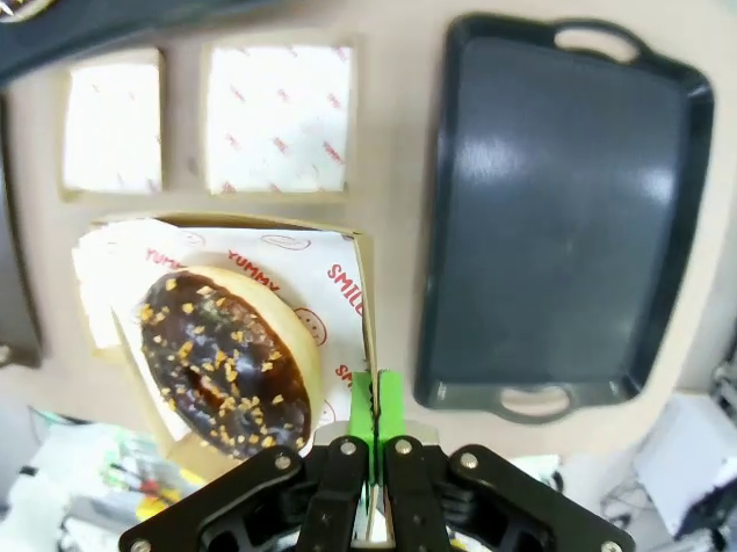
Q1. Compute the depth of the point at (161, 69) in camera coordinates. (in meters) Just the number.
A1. 0.327

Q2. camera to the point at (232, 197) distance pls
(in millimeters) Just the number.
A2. 380

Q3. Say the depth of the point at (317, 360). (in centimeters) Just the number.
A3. 15.4

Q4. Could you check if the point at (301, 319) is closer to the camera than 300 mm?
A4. yes

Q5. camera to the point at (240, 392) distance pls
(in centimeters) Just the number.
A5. 14.7

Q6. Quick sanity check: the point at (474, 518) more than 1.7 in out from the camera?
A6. yes

